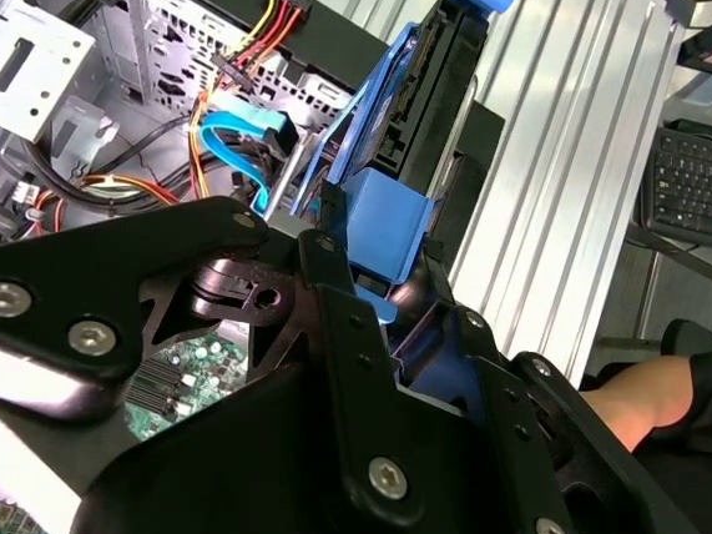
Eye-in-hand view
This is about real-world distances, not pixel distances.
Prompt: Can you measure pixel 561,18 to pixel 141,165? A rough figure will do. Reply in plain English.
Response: The distance is about 0.49 meters.

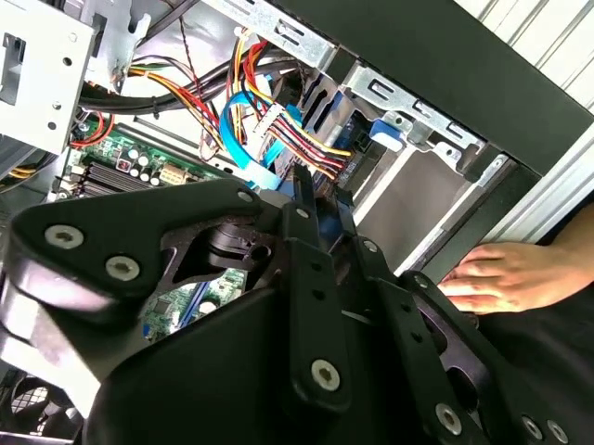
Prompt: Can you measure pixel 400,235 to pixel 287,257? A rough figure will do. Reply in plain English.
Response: The distance is about 0.18 meters.

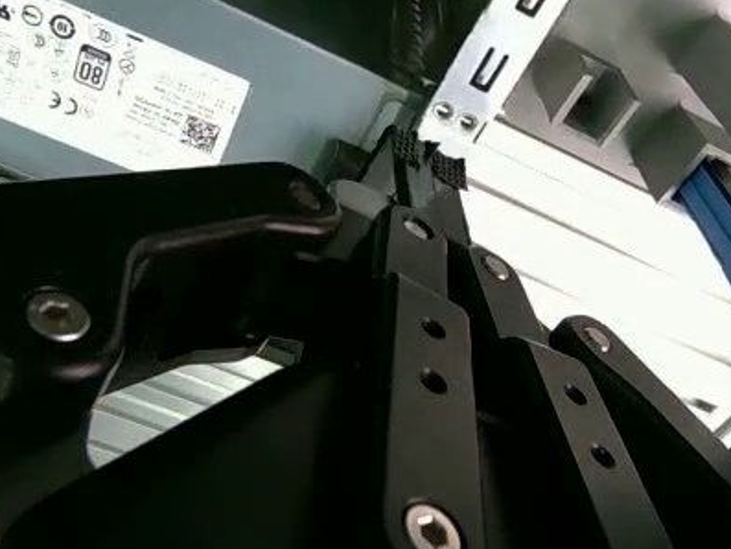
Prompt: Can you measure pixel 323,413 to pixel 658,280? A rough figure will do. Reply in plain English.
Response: The distance is about 0.39 meters.

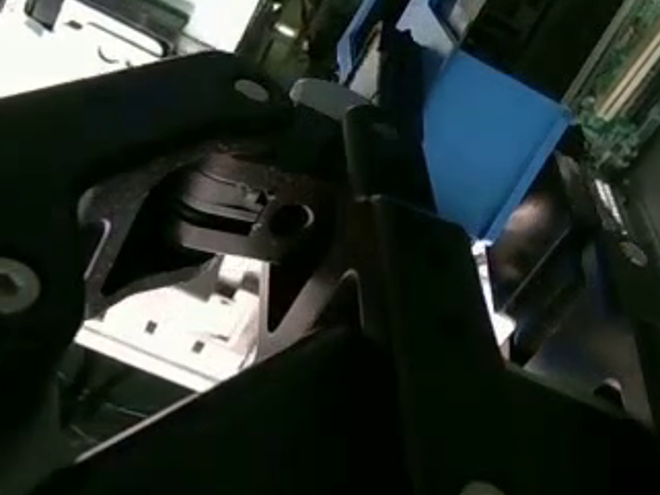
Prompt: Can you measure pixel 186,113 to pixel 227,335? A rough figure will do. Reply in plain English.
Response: The distance is about 0.55 meters.

